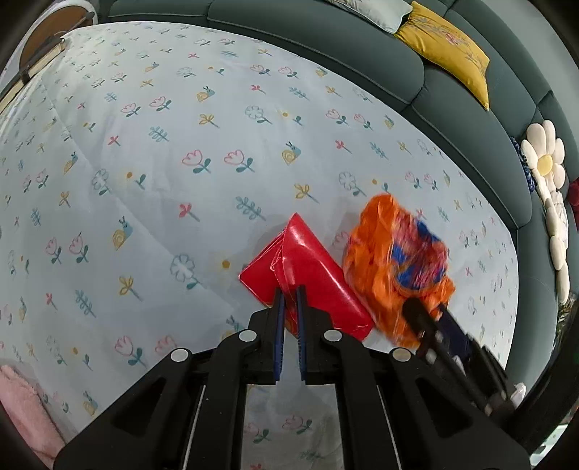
From the viewpoint of this shot, is the spot at 240,325 under 230 millimeters away? (yes/no)
=> Yes
From the viewpoint of this shot, is the spot at 272,231 under 90 millimeters away? (yes/no)
=> No
From the viewpoint of this shot, is the spot at 173,312 under 200 millimeters away? (yes/no)
=> Yes
